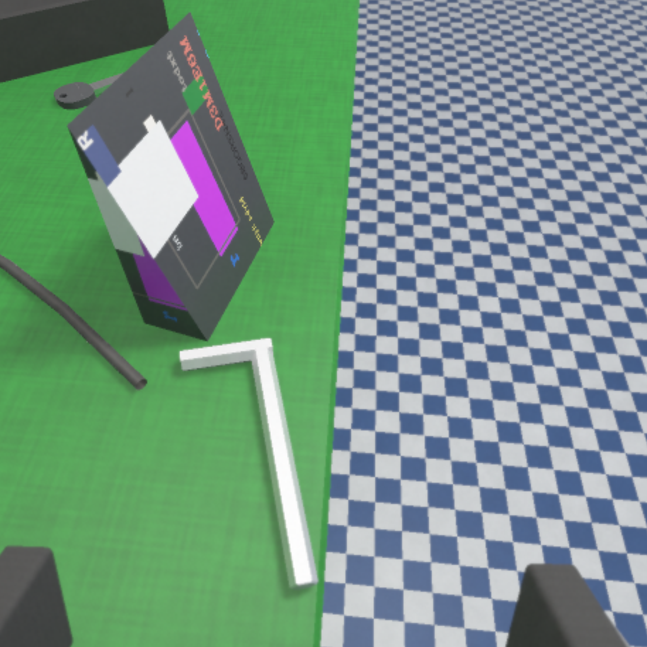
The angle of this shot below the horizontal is 51°.
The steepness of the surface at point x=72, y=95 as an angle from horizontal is 2°.
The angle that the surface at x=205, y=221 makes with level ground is 71°.
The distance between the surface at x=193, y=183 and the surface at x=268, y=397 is 7.5 centimeters.
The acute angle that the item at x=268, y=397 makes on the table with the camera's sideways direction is 78°.
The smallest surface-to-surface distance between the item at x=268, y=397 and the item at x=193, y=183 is 0.6 centimeters.
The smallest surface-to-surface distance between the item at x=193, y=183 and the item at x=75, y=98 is 11.6 centimeters.
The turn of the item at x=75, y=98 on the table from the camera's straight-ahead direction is 47°.
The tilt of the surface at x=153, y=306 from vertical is 0°.
